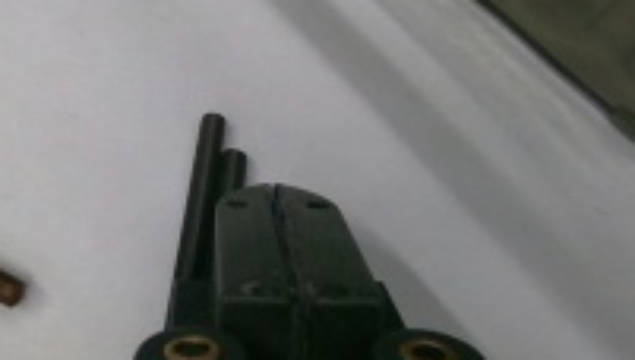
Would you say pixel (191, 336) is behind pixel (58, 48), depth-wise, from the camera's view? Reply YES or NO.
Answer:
NO
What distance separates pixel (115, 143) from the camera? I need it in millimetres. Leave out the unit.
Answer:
117
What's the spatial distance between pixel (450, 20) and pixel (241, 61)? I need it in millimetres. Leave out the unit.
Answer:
39
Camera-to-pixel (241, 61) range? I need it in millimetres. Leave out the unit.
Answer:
125
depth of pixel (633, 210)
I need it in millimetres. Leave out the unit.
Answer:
121
